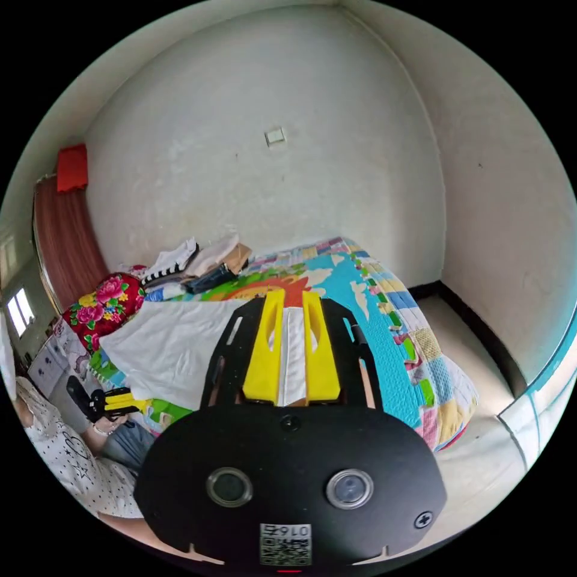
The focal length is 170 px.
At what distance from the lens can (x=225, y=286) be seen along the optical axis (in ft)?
3.513

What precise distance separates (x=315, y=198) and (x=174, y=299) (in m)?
1.410

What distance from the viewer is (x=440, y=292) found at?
166.7 centimetres

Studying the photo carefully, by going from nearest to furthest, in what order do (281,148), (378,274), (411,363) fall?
(411,363), (378,274), (281,148)

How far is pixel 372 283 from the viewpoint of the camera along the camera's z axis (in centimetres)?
62.2

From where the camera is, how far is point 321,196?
1.255 meters

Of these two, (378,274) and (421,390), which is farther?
(378,274)

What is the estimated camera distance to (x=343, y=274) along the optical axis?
0.746 m

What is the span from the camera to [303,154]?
1073 millimetres

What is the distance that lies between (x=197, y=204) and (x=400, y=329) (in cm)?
169.5

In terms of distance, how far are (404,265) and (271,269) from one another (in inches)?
57.08

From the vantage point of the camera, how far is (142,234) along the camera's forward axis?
1368mm

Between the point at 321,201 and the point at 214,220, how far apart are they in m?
0.953

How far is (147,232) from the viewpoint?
1.365 m

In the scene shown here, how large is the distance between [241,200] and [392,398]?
1.542m

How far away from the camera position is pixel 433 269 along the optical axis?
62.22 inches

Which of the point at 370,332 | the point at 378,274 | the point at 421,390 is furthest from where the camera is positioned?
the point at 378,274

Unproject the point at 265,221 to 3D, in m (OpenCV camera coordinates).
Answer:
(-0.215, -0.627, 1.360)

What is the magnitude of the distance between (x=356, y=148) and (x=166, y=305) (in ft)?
6.168

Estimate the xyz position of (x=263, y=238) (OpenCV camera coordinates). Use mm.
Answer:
(-238, -495, 1438)

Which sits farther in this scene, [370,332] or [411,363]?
[370,332]

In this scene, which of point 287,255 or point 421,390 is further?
point 287,255

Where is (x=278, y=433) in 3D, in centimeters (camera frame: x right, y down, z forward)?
(-0.4, 4.3, 4.3)
